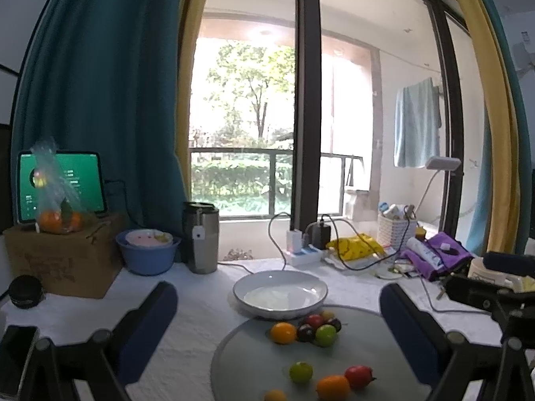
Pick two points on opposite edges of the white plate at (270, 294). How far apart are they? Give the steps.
Real span ≈ 17.0 cm
Opposite edges: (234, 295), (326, 295)
Apparent span = 326 − 234 = 92 px
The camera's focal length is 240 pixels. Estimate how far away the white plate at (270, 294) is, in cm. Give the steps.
Distance from the camera = focal length × real span ÷ apparent span = 240 × 17.0 ÷ 92 = 44.3 cm
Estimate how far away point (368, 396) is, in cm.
21.4
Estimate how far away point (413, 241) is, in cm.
57.4
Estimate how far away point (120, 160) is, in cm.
54.5
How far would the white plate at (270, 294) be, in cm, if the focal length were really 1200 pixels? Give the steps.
Distance from the camera = focal length × real span ÷ apparent span = 1200 × 17.0 ÷ 92 = 221.7 cm
